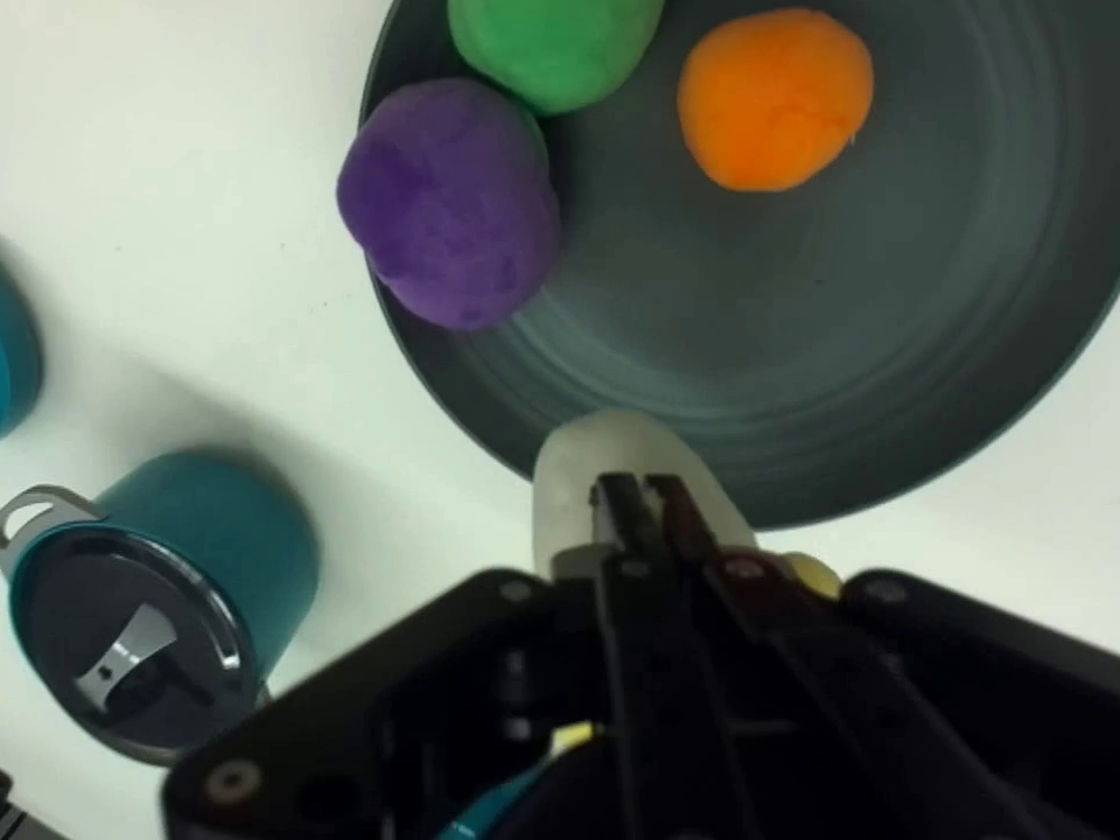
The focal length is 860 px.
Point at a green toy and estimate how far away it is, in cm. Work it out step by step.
Location: (560, 48)
Edge pixels: (463, 57), (641, 57)
Size in the image = 641 - 463 = 178 px
Physical size ≈ 5.3 cm
Distance = focal length × physical size / size in the image = 860 × 5.3 / 178 = 25.6 cm
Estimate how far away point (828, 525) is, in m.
0.35
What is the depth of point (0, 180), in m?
0.36
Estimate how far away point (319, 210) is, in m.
0.34
